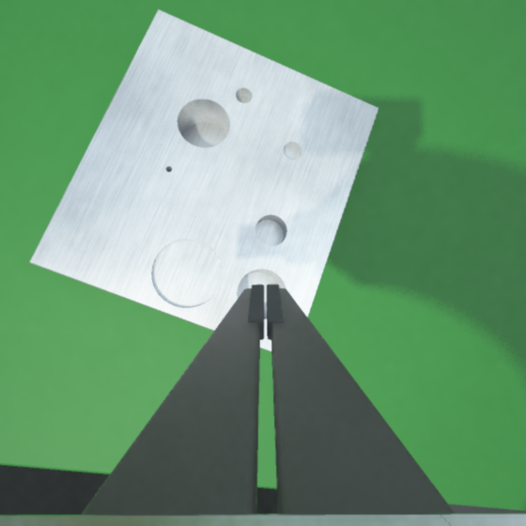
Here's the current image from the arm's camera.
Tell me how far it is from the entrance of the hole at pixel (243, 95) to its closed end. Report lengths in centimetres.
0.9
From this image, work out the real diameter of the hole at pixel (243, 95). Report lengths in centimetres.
1.2
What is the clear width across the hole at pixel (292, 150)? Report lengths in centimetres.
1.3
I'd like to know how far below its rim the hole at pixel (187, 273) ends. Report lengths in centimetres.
0.3
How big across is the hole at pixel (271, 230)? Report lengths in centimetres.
2.2
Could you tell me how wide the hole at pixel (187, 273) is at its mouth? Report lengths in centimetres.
4.4
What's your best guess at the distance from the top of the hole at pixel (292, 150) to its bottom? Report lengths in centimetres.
0.6
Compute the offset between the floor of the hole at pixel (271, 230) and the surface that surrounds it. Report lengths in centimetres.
1.3
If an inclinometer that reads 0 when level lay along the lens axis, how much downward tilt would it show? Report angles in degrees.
79
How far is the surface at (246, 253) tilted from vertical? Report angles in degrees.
90
